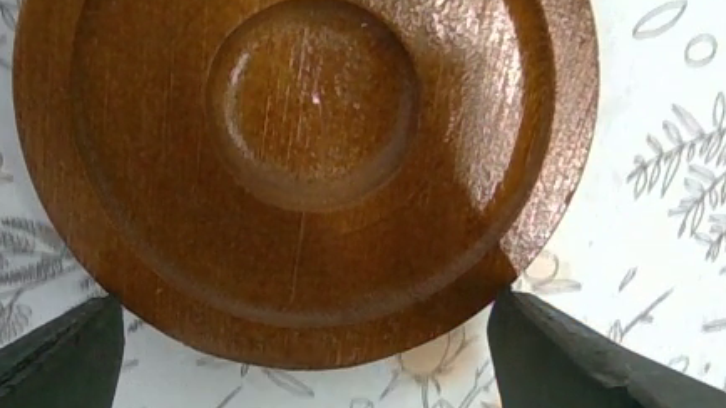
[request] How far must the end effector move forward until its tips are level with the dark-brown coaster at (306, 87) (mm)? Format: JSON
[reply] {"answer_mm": 23}
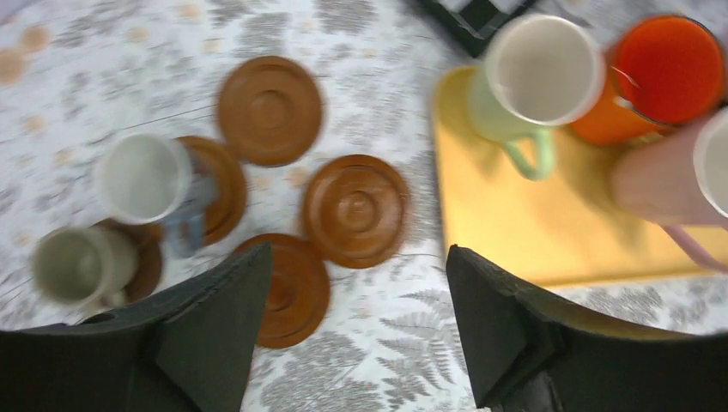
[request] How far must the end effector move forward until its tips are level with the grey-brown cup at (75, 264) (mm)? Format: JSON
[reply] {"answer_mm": 96}
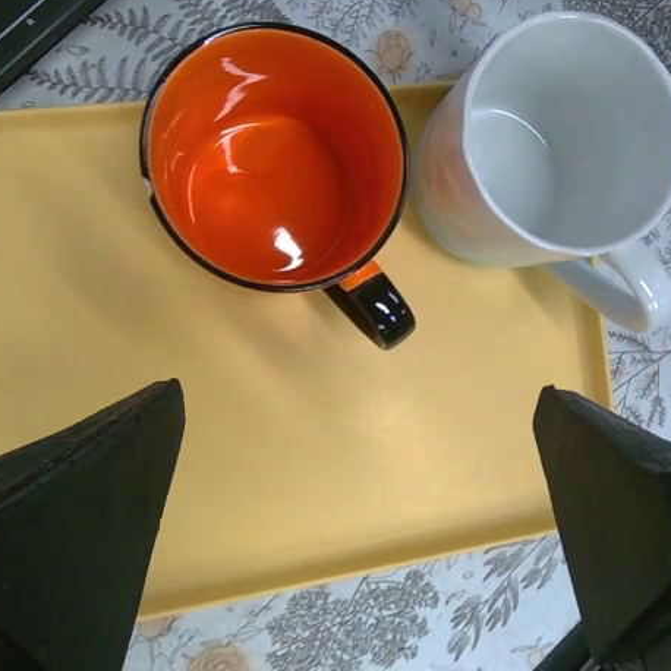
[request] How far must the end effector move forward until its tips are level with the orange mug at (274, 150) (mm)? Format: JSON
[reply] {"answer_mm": 160}
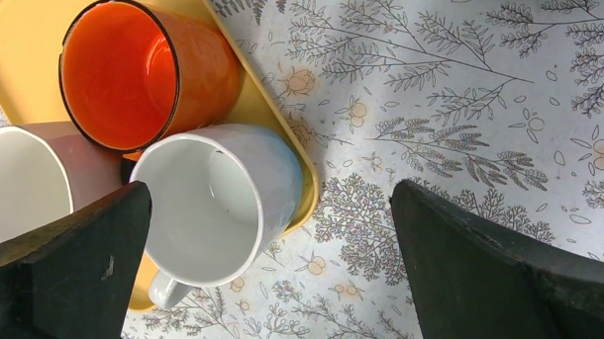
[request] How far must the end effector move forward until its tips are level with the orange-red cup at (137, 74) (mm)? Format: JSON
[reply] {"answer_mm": 159}
